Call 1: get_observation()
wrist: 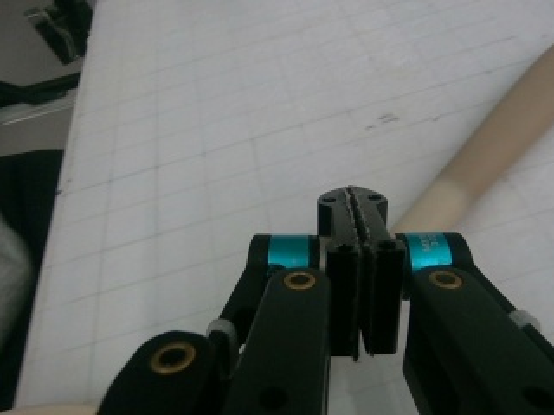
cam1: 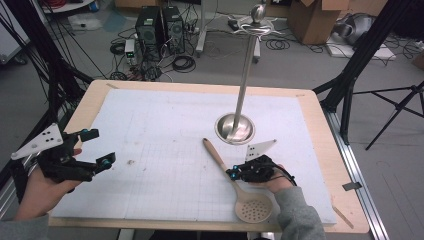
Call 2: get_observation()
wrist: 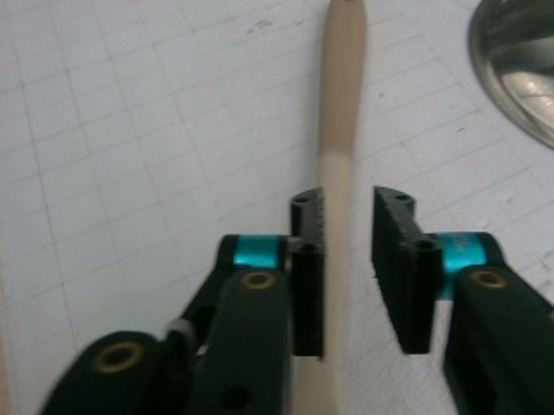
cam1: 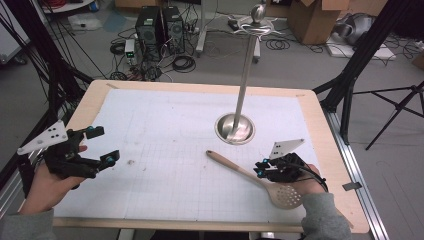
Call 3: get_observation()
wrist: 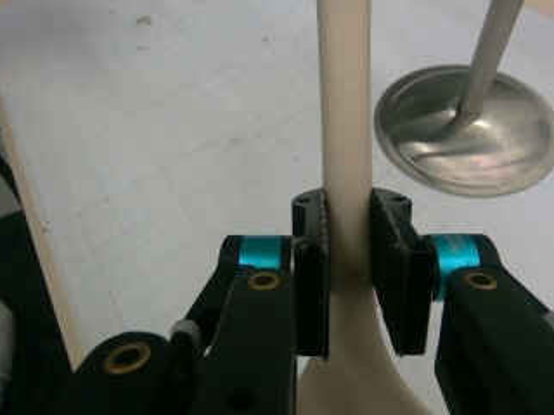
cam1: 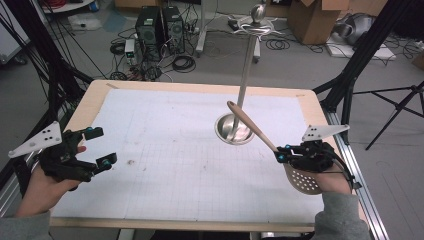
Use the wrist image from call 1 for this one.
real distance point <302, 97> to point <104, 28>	6.9in
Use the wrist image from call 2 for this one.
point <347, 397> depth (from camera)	5.5in
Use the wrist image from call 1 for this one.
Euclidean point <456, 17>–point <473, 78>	2.0in
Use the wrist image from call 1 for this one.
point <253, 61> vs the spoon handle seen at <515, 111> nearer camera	the spoon handle seen at <515, 111>
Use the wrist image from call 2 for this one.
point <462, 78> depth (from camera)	7.7in
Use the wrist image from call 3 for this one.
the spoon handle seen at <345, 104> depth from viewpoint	3.4in
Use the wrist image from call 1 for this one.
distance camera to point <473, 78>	6.5in
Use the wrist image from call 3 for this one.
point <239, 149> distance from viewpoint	12.6in
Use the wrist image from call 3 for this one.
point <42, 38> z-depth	18.2in
